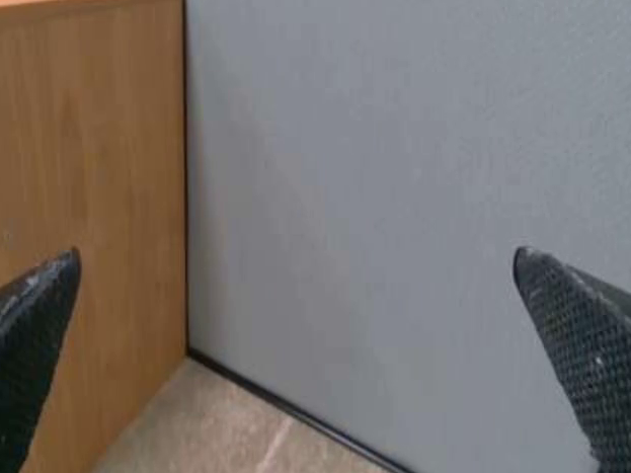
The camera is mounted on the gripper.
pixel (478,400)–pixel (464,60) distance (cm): 28.5
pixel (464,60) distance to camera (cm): 48.7
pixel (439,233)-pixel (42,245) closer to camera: pixel (42,245)
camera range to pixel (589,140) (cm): 46.4
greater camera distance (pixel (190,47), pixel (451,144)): pixel (190,47)
